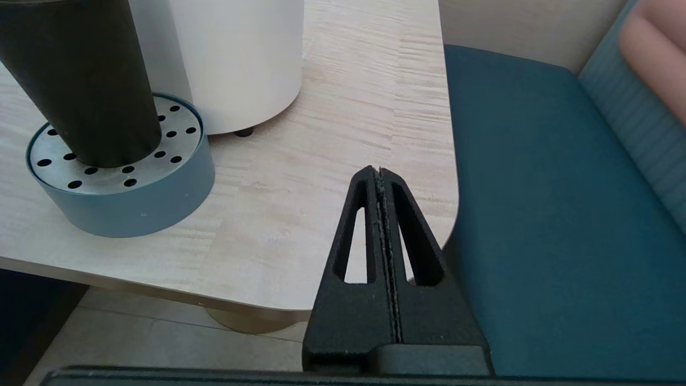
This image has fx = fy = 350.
> Of the spot at pixel (412, 30) and the spot at pixel (241, 202), which sits deeper in the scene?
The spot at pixel (412, 30).
> Is the spot at pixel (664, 221) nearer the camera than the spot at pixel (548, 34) is? Write 1 for yes and 0 for no.
1
> From the camera, how far is the spot at pixel (530, 46)?
117.0 centimetres.
> Quick check: how far is the spot at pixel (412, 30) from the spot at pixel (530, 46)?
85.1 centimetres.
> Tell which is farther away: the spot at pixel (653, 355) or the spot at pixel (266, 72).
The spot at pixel (653, 355).
> distance the spot at pixel (266, 72) and the spot at pixel (548, 34)
119.9 centimetres.
